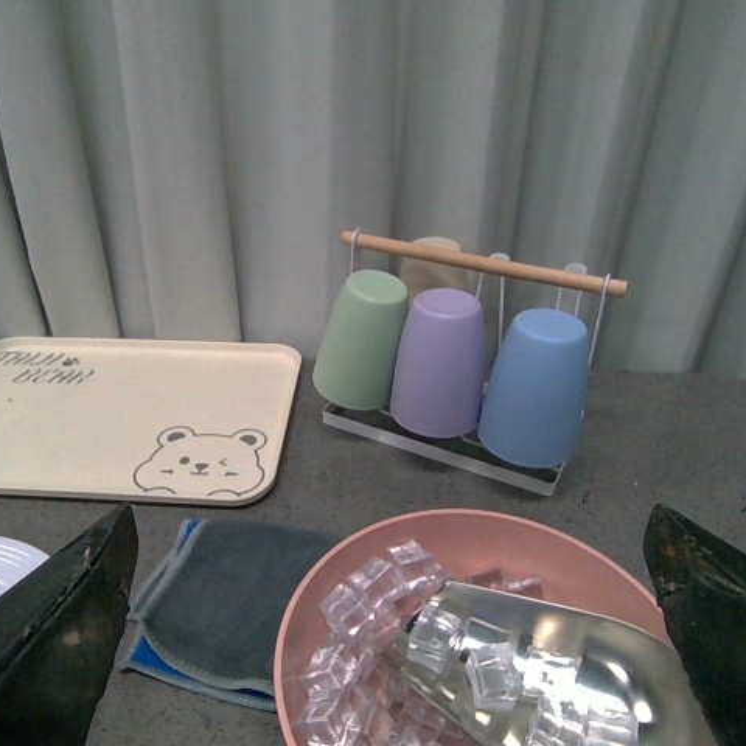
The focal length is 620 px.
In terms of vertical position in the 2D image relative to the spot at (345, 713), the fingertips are further up.
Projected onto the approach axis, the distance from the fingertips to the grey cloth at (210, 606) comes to 0.207 m.
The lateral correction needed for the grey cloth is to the left.
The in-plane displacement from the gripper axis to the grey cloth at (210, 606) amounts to 0.087 m left and 0.270 m down.
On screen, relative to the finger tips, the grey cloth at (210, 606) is lower.
